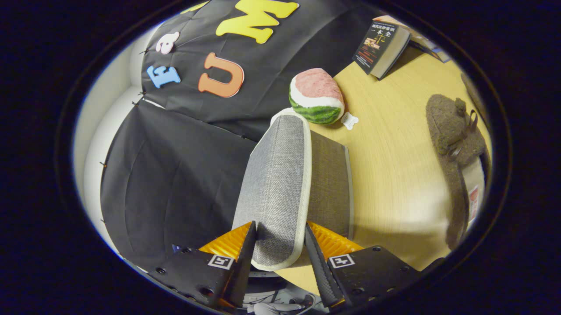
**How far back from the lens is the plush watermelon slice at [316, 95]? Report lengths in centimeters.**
32.0 centimeters

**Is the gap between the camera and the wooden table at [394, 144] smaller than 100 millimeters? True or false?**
false

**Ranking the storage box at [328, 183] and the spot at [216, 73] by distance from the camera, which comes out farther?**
the spot at [216, 73]

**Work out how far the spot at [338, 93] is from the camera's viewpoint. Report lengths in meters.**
0.314 meters

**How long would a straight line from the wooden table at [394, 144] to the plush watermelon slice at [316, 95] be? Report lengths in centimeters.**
23.1 centimeters

